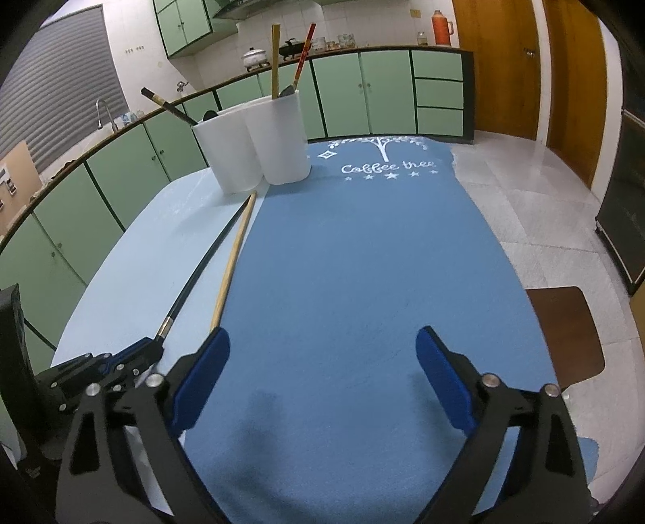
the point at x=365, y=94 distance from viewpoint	1499 millimetres
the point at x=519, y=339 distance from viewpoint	124 millimetres
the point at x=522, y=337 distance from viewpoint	124 millimetres
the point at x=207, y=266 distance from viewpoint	238 millimetres
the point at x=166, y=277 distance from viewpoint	240 millimetres
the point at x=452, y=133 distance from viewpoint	1517 millimetres
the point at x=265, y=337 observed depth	169 millimetres
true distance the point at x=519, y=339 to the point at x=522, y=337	4 millimetres
